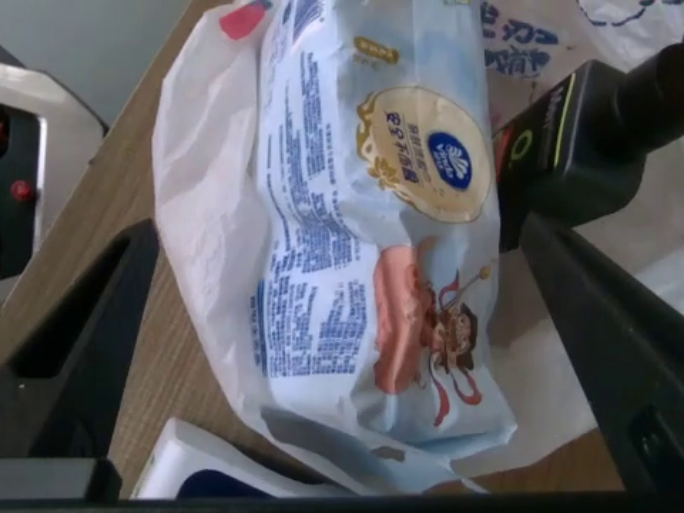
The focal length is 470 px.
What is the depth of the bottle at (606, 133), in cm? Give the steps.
Physical span: about 5.4 cm
Edges: (564, 79), (641, 179)
Span in the image = sqrt((641 - 564)^2 + (179 - 79)^2) = 126 px
Depth = focal length * physical span / span in the image = 470 * 5.4 / 126 = 20.1 cm
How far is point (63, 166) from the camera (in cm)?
78.2
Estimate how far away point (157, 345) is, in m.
0.23
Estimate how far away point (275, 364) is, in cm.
17.2
